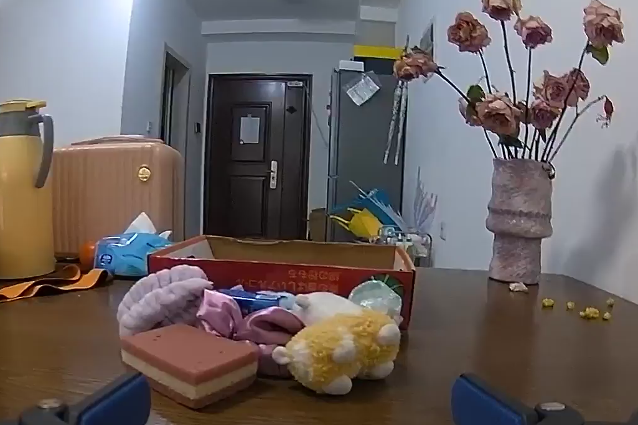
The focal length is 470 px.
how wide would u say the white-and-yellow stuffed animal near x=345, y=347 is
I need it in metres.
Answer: 0.05 metres or so.
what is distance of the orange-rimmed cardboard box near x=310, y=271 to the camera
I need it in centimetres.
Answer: It's about 54 centimetres away.
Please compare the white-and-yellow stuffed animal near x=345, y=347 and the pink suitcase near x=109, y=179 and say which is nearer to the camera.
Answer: The white-and-yellow stuffed animal is closest.
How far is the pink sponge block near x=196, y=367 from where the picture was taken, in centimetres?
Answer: Maybe 33 centimetres.
